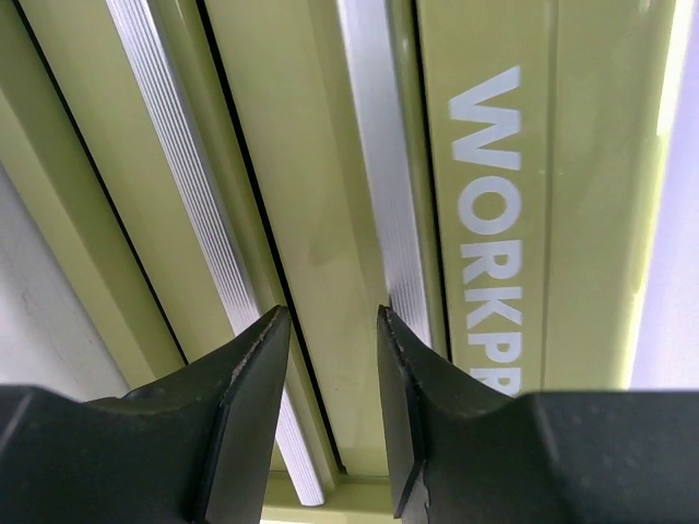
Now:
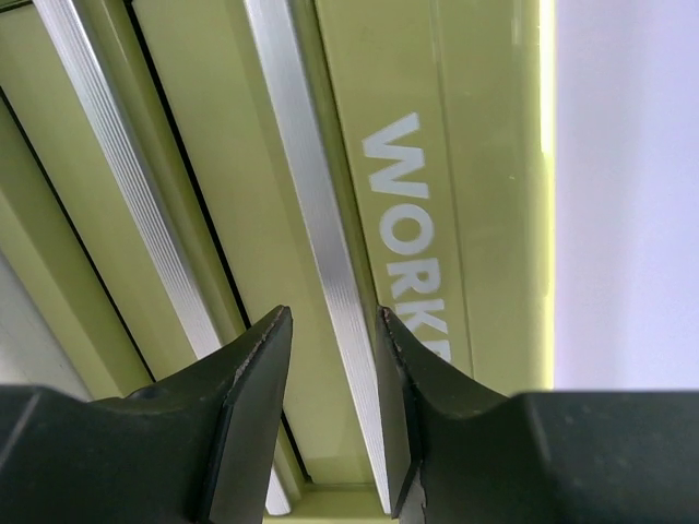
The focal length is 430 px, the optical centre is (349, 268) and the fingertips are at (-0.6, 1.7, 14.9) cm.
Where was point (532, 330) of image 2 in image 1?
[617, 323]
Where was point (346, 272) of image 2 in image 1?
[411, 254]
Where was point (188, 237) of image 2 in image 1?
[236, 213]
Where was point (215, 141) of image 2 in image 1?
[272, 103]
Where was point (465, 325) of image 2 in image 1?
[543, 316]
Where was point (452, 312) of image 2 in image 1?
[530, 301]
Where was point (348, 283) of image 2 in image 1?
[412, 266]
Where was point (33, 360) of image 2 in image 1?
[62, 335]
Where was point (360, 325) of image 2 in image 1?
[421, 313]
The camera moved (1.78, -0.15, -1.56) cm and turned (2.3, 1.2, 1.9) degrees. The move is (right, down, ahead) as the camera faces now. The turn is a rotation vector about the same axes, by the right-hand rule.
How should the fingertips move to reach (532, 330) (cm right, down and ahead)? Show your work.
In image 1: (617, 323)
Lens distortion: small
With the camera's turn undone = (617, 323) rotated by (-2.3, -1.2, -1.9) degrees = (608, 331)
Shift in x = 608 - 532 = 76 px
Pixels from centre = 608 - 349 = 259 px
Depth = (focal length * move right - pixels from centre * move ahead) / shift = (430 * 1.78 - 259 * (-1.56)) / 76 = (765.4 - (-404.04)) / 76 = 1169.44 / 76 = 15.4 cm
Right of the camera = (x - centre x) * depth / focal length = (532 - 349) * 15.4 / 430 = 6.6 cm
Down from the camera = (y - centre y) * depth / focal length = (330 - 268) * 15.4 / 430 = 2.2 cm
From the fingertips = (right, down, depth) - fingertips = (6.6, 2.2, 15.4) - (-0.6, 1.7, 14.9) = (7.2, 0.5, 0.5) cm
Between the fingers? no
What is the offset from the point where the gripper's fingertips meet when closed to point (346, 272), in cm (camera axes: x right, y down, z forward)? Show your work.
In image 1: (411, 254)
Lens distortion: small
With the camera's turn undone = (411, 254) rotated by (-2.3, -1.2, -1.9) degrees = (402, 269)
Shift in x = 402 - 346 = 56 px
Pixels from centre = 402 - 349 = 53 px
Depth = (focal length * move right - pixels from centre * move ahead) / shift = (430 * 1.78 - 53 * (-1.56)) / 56 = (765.4 - (-82.68)) / 56 = 848.08 / 56 = 15.1 cm
Right of the camera = (x - centre x) * depth / focal length = (346 - 349) * 15.1 / 430 = -0.1 cm
Down from the camera = (y - centre y) * depth / focal length = (272 - 268) * 15.1 / 430 = 0.1 cm
From the fingertips = (right, down, depth) - fingertips = (-0.1, 0.1, 15.1) - (-0.6, 1.7, 14.9) = (0.5, -1.6, 0.2) cm
Between the fingers? maybe
